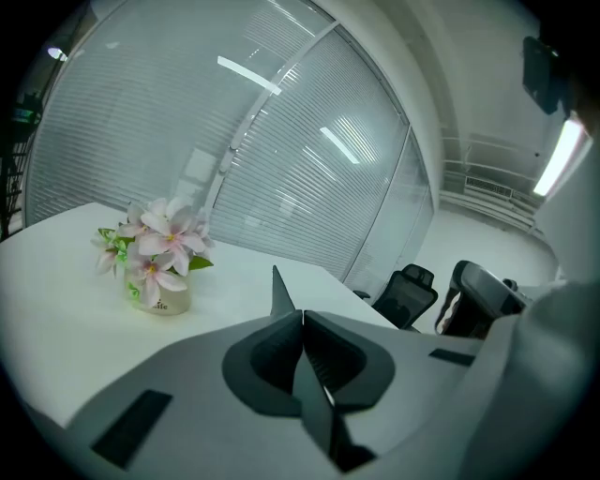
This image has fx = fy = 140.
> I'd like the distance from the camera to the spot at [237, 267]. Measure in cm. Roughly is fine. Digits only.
40
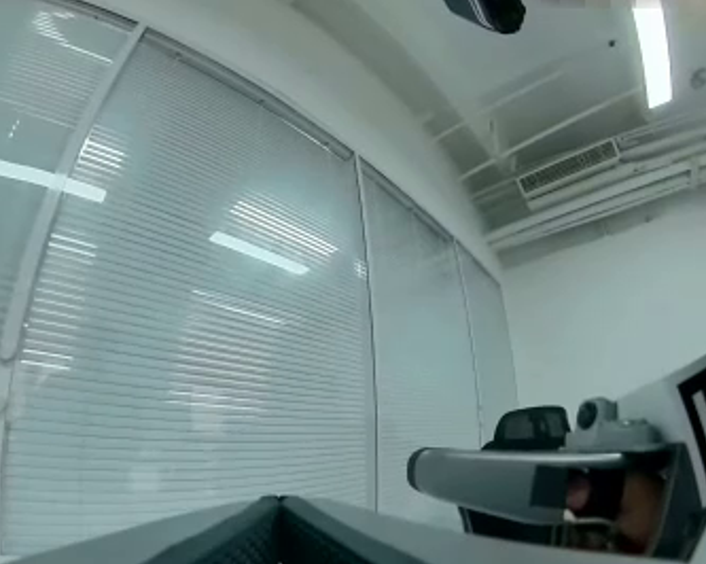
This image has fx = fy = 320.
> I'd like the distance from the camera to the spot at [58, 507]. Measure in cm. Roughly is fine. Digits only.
30
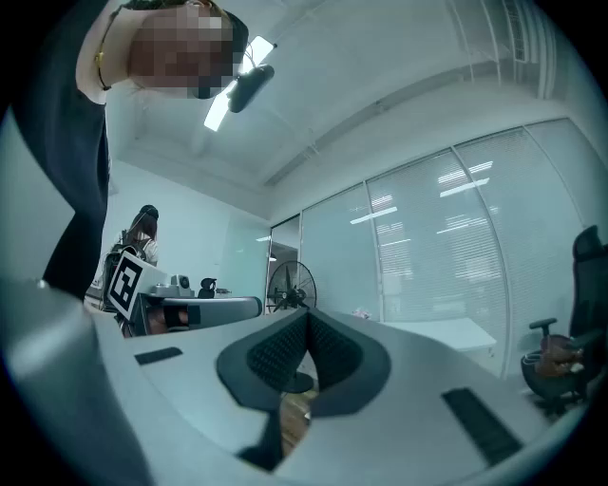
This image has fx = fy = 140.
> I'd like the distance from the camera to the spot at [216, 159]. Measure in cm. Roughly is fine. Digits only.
200
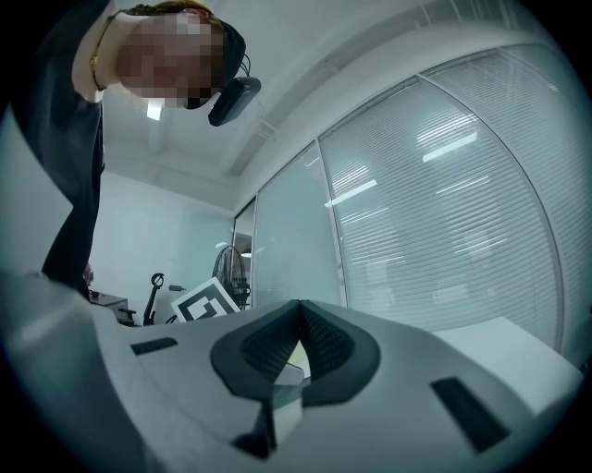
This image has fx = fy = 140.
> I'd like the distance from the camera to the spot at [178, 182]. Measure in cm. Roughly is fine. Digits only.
166
